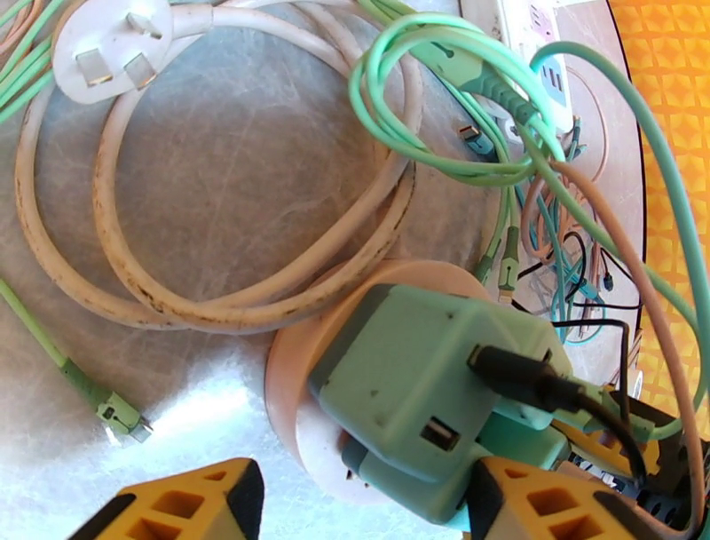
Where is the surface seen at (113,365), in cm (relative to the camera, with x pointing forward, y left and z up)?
(9.7, 7.8, -2.5)

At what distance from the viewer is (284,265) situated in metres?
0.13

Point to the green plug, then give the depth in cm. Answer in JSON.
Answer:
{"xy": [426, 392], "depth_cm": 7.6}

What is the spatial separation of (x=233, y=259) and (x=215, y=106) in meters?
0.05

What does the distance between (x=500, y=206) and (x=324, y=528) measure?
0.19m

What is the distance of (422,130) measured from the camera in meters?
0.16

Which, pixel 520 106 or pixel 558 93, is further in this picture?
pixel 558 93

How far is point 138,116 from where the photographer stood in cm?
9.0

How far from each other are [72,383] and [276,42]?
134 mm

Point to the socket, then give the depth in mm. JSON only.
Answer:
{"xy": [288, 401], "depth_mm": 109}

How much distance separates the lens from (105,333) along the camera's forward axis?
95 millimetres

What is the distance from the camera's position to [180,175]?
10.3cm

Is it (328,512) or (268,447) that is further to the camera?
(328,512)

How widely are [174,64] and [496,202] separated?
17.4cm

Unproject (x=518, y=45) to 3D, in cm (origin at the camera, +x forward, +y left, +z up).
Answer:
(14.9, -8.3, 12.4)

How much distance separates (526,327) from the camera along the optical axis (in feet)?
0.31

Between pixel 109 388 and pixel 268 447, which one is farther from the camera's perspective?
pixel 268 447

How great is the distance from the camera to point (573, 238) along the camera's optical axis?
0.859ft

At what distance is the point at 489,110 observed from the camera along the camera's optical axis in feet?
0.57
